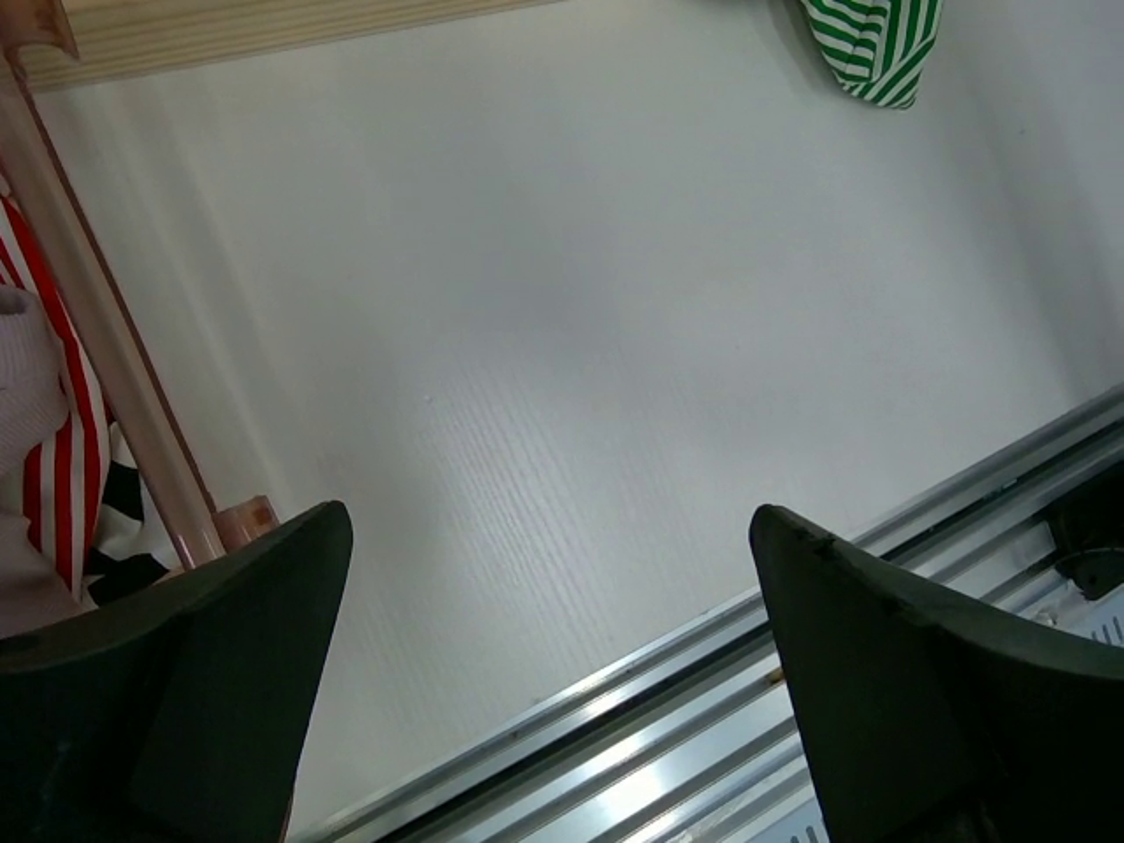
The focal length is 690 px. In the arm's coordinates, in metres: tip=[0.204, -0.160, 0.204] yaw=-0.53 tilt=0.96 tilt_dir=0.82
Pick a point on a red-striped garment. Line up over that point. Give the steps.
Red-striped garment: pixel (64, 469)
Spot straight below the gripper: (440, 487)
Error right in the image: about -0.143 m
Error up in the image: about 0.007 m
Image right, in the arm's axes = (cos(yaw), sin(yaw)) = (cos(-0.53), sin(-0.53)) = (0.863, -0.506)
Image up, in the arm's axes = (-sin(yaw), cos(yaw)) = (0.506, 0.863)
Move = error right * image right + error up * image up = -0.143 * (0.863, -0.506) + 0.007 * (0.506, 0.863) = (-0.120, 0.078) m
New position = tip + move = (0.204, -0.160) + (-0.120, 0.078) = (0.084, -0.082) m
Distance to move = sqrt((-0.120)^2 + 0.078^2) = 0.143 m
Lined up before moving (within 0.02 m)? 0.143 >= 0.02, so no
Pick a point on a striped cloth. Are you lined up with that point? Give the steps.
Striped cloth: pixel (875, 43)
Spot straight below the gripper: (440, 487)
Error right in the image: about 0.228 m
Error up in the image: about 0.247 m
Image right, in the arm's axes = (cos(yaw), sin(yaw)) = (cos(-0.53), sin(-0.53)) = (0.863, -0.506)
Image up, in the arm's axes = (-sin(yaw), cos(yaw)) = (0.506, 0.863)
Move = error right * image right + error up * image up = 0.228 * (0.863, -0.506) + 0.247 * (0.506, 0.863) = (0.322, 0.098) m
New position = tip + move = (0.204, -0.160) + (0.322, 0.098) = (0.526, -0.062) m
Distance to move = sqrt(0.322^2 + 0.098^2) = 0.337 m
Lined up (within 0.02 m)? 0.337 >= 0.02, so no
